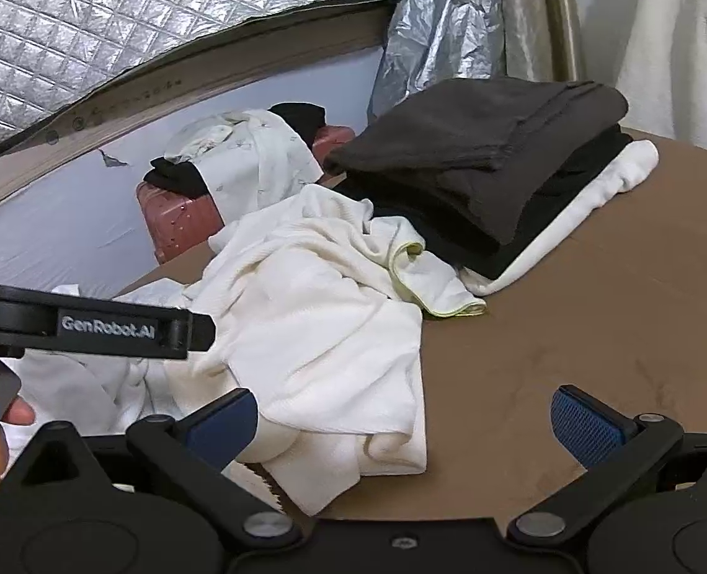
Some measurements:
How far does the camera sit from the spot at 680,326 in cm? 34
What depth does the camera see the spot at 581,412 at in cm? 10
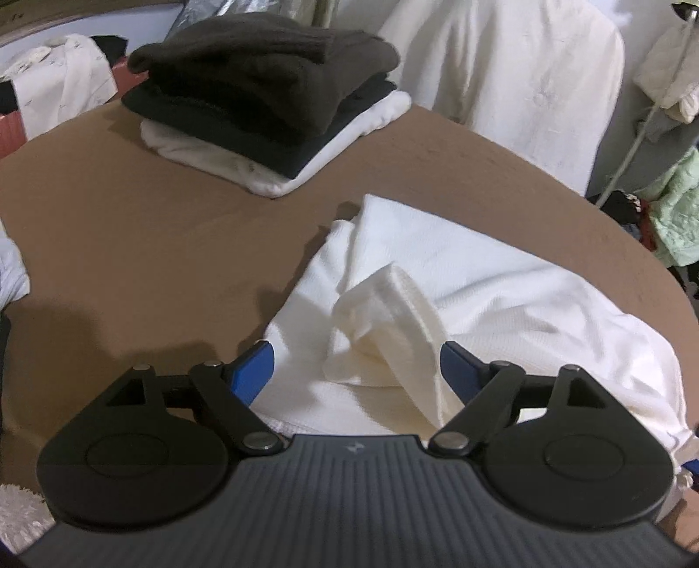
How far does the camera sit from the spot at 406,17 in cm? 77
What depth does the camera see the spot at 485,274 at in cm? 29
